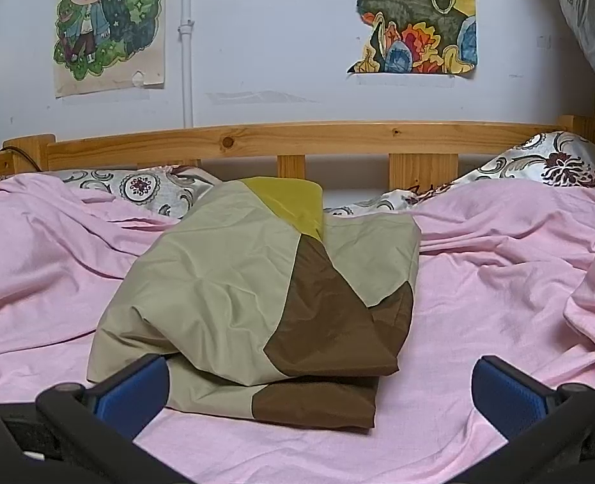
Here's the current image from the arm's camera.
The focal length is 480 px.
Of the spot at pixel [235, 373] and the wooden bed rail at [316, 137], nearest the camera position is the spot at pixel [235, 373].
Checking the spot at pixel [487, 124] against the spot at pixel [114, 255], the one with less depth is the spot at pixel [114, 255].
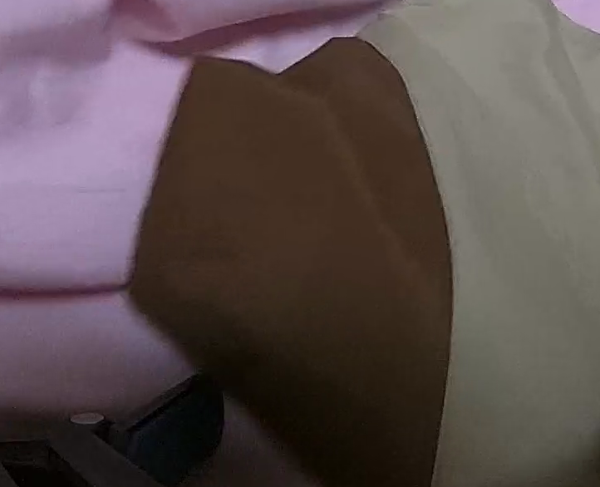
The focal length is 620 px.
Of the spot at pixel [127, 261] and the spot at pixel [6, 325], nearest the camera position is the spot at pixel [6, 325].
